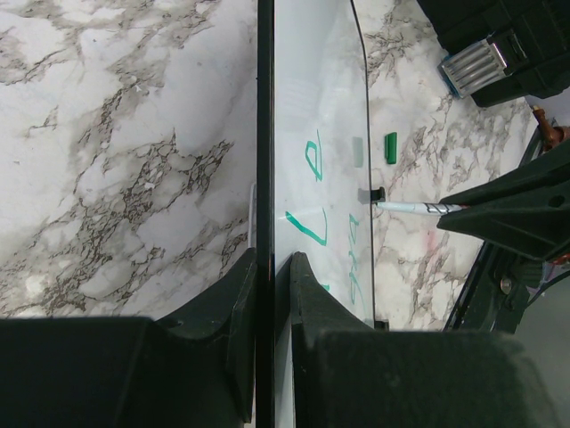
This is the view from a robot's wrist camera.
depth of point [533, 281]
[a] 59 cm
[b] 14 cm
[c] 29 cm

a

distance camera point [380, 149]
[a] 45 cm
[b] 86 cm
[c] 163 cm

a

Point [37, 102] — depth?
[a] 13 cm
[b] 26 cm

b

